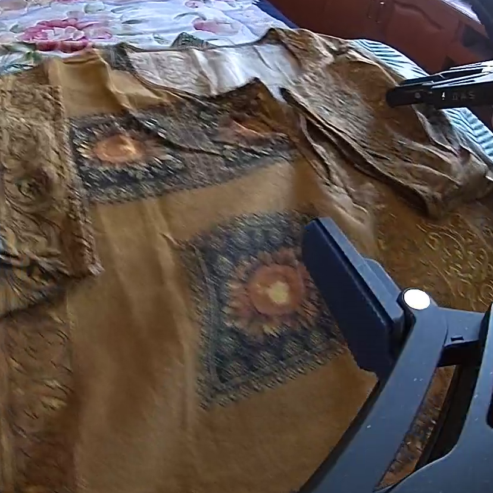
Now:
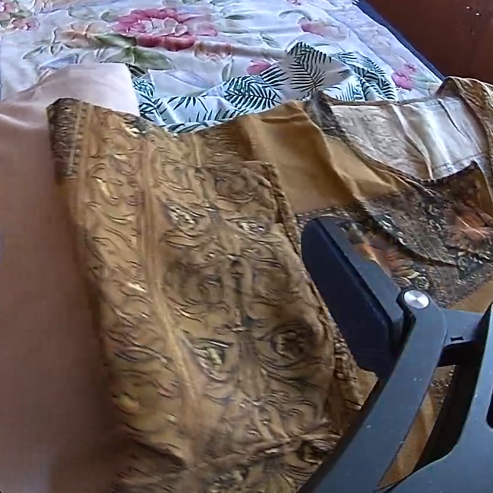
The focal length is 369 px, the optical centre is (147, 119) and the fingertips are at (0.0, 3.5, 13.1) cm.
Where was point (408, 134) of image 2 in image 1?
[202, 69]
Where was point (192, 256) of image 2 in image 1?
out of view
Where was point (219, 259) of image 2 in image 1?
out of view
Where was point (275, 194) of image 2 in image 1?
[54, 103]
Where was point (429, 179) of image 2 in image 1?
[208, 95]
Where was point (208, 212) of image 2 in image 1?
out of view
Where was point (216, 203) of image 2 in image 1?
[7, 108]
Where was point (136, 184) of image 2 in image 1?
out of view
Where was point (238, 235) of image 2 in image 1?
[9, 119]
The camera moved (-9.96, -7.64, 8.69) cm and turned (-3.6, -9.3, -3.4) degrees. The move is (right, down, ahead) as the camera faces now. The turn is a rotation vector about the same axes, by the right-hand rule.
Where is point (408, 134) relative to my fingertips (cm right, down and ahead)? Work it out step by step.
Same point in image 1: (202, 69)
Lens distortion: too large to triangulate
Depth by eye ≈ 24.3 cm
Right of the camera ≈ 21.0 cm
Down from the camera ≈ 1.2 cm
From the fingertips = (right, down, depth) - fingertips = (21.0, 1.2, 24.3) - (0.0, 3.5, 13.1) = (21.0, -2.3, 11.2) cm
Between the fingers? no
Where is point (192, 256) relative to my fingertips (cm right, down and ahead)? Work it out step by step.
Same point in image 1: out of view, so can't triangulate
Depth by eye ≈ 14.9 cm
Right of the camera ≈ 1.9 cm
Down from the camera ≈ 5.8 cm
From the fingertips = (right, down, depth) - fingertips = (1.9, 5.8, 14.9) - (0.0, 3.5, 13.1) = (1.9, 2.3, 1.8) cm
Between the fingers? no
